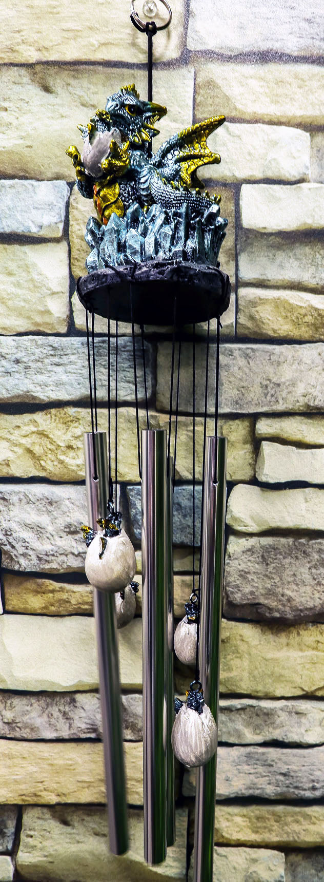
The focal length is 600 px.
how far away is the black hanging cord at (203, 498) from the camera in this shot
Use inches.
15.9 inches
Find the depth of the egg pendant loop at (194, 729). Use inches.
14.8 inches
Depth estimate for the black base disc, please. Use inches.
15.8 inches
